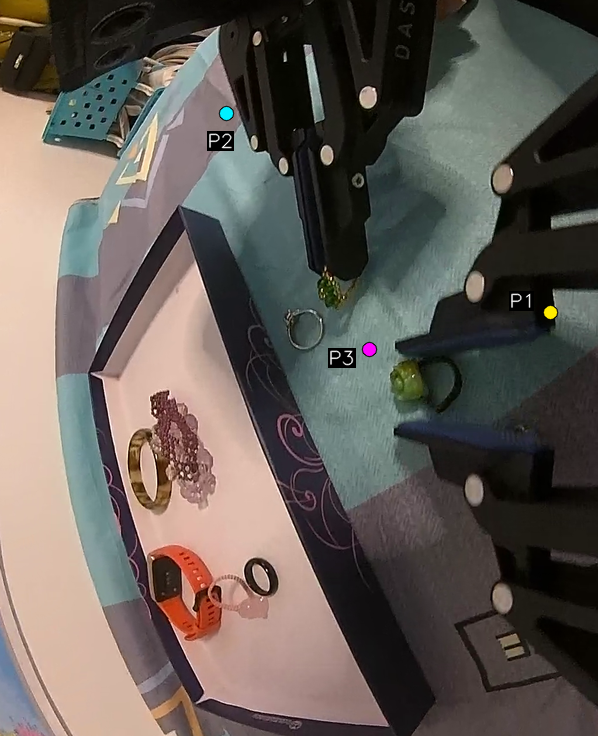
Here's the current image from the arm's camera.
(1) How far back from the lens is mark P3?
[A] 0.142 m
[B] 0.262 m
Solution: [A] 0.142 m
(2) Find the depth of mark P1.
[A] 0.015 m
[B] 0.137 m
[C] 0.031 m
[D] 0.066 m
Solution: [D] 0.066 m
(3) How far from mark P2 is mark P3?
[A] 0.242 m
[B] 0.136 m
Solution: [A] 0.242 m
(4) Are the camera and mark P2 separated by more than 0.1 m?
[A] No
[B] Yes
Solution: [B] Yes
